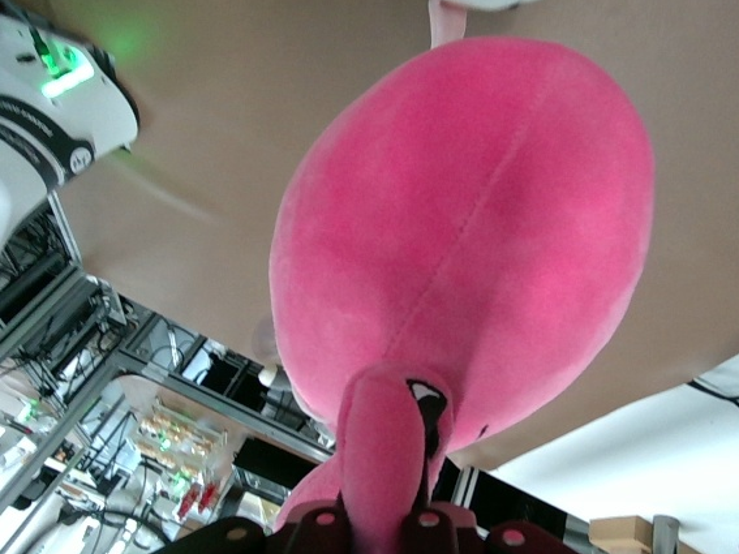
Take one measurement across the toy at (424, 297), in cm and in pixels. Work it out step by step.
Actual size: about 12.7 cm
Opposite edges: (287, 190), (552, 398)
Size in pixels = sqrt((552 - 287)^2 + (398 - 190)^2) = 337 px
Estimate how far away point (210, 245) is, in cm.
97.0
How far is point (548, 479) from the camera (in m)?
1.33
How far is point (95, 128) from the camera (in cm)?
68.7
